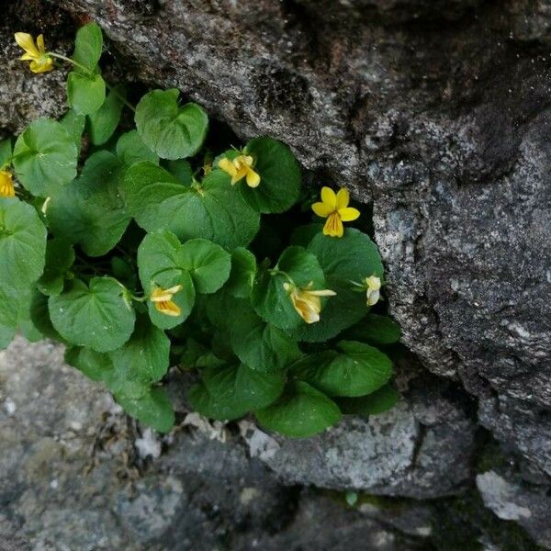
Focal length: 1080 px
approx. length of the green leaf at (x=188, y=207): 6.1 centimeters.
the yellow flower at (x=307, y=300) width across: 1.9 centimeters.
length (the gray rock at (x=381, y=450)): 11.9 centimeters.
width across the heart-shaped leaf at (x=93, y=314): 4.0 centimeters.
